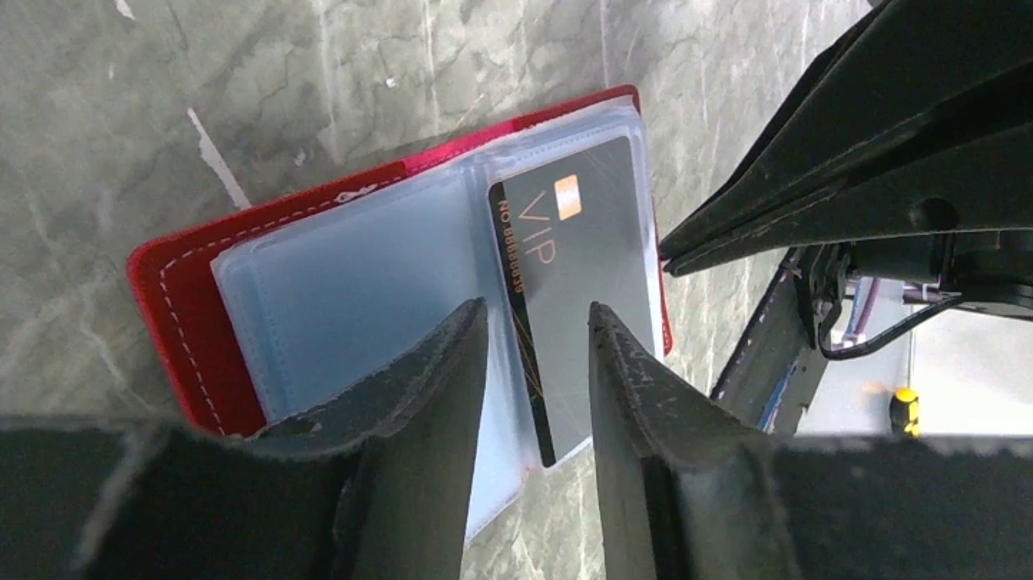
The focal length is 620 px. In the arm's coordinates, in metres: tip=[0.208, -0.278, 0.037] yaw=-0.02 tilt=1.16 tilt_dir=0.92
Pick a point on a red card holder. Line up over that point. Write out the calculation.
Red card holder: pixel (179, 324)
Where the gripper would land: (502, 307)
Gap right in the image ~ -0.069 m
Gap up in the image ~ 0.005 m (as if seen from straight overhead; perspective puts the point's pixel below the landing spot)
Image right, in the arm's axes = (cos(yaw), sin(yaw)) = (cos(-0.02), sin(-0.02)) = (1.000, -0.020)
Image up, in the arm's axes = (-sin(yaw), cos(yaw)) = (0.020, 1.000)
Move = gap right * image right + gap up * image up = -0.069 * (1.000, -0.020) + 0.005 * (0.020, 1.000) = (-0.069, 0.006) m
Target = tip + move = (0.208, -0.278) + (-0.069, 0.006) = (0.139, -0.272) m
Length of the move = sqrt((-0.069)**2 + 0.006**2) = 0.069 m
Lined up to begin with (within 0.02 m)? 0.069 >= 0.02, so no
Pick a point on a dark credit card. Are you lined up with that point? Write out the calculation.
Dark credit card: pixel (583, 268)
Where the gripper would land: (502, 307)
Gap right in the image ~ 0.028 m
Gap up in the image ~ 0.009 m
Image right, in the arm's axes = (cos(yaw), sin(yaw)) = (cos(-0.02), sin(-0.02)) = (1.000, -0.020)
Image up, in the arm's axes = (-sin(yaw), cos(yaw)) = (0.020, 1.000)
Move = gap right * image right + gap up * image up = 0.028 * (1.000, -0.020) + 0.009 * (0.020, 1.000) = (0.028, 0.008) m
Target = tip + move = (0.208, -0.278) + (0.028, 0.008) = (0.236, -0.270) m
Length of the move = sqrt(0.028**2 + 0.008**2) = 0.029 m
Lined up (within 0.02 m)? 0.029 >= 0.02, so no
